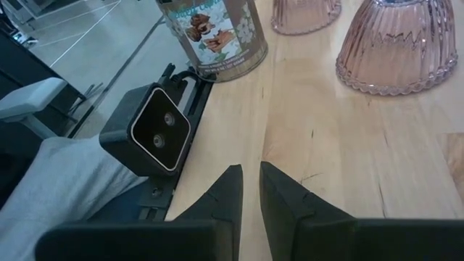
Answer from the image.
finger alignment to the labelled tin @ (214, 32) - Left: 2 centimetres, up: 6 centimetres.
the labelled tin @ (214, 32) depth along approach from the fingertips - 11 centimetres.
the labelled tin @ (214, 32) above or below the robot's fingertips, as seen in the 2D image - Above.
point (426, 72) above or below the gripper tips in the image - Above.
